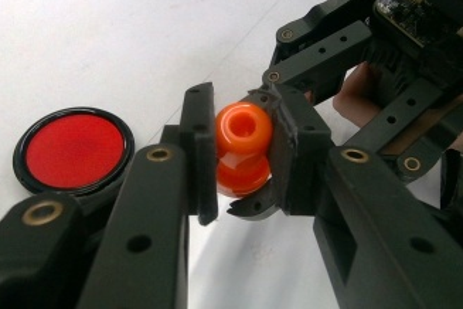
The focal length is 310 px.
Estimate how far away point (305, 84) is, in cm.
14.0
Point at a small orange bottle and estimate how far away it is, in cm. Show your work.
Position in the image: (242, 122)
Opposite edges: (244, 102), (244, 196)
Size in the image = 196 - 102 = 94 px
Real size ≈ 3.2 cm
Distance from the camera = focal length · real size / size in the image = 310 · 3.2 / 94 = 10.6 cm
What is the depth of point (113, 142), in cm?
19.3
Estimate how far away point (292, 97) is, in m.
0.097
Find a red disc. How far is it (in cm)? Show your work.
Position in the image: (77, 148)
Opposite edges: (27, 150), (123, 150)
Size in the image = 123 - 27 = 96 px
Real size ≈ 5.5 cm
Distance from the camera = focal length · real size / size in the image = 310 · 5.5 / 96 = 17.8 cm
